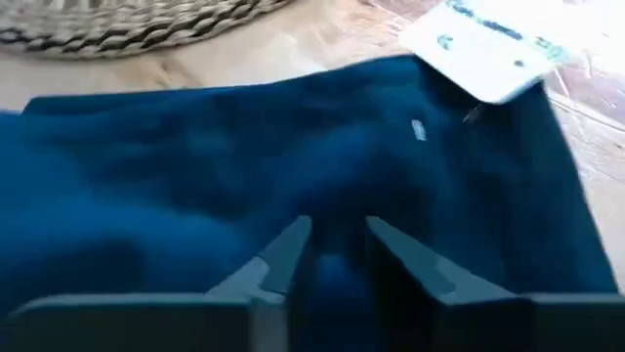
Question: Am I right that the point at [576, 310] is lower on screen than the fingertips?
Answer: Yes.

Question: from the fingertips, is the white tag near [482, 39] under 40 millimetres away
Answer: No.

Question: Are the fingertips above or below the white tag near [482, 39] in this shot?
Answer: Below.

